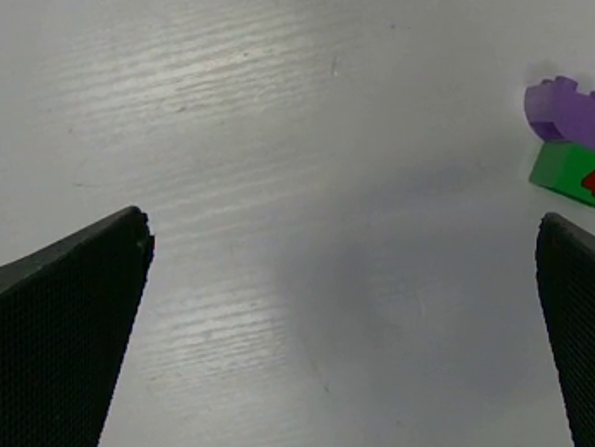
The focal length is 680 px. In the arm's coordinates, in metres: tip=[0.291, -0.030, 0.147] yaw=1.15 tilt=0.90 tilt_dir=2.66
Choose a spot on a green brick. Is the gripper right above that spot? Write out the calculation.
Green brick: at (564, 165)
Where the gripper would land: (330, 190)
Gap right in the image ≈ 0.091 m
Gap up in the image ≈ 0.011 m
Image right, in the arm's axes = (cos(yaw), sin(yaw)) = (cos(1.15), sin(1.15)) = (0.408, 0.913)
Image up, in the arm's axes = (-sin(yaw), cos(yaw)) = (-0.913, 0.408)
Move = gap right × image right + gap up × image up = 0.091 × (0.408, 0.913) + 0.011 × (-0.913, 0.408) = (0.027, 0.088) m
Target = tip + move = (0.291, -0.030) + (0.027, 0.088) = (0.318, 0.058) m
Length of the move = √(0.027² + 0.088²) = 0.092 m
Lined up (within 0.02 m)? 0.092 ≥ 0.02, so no
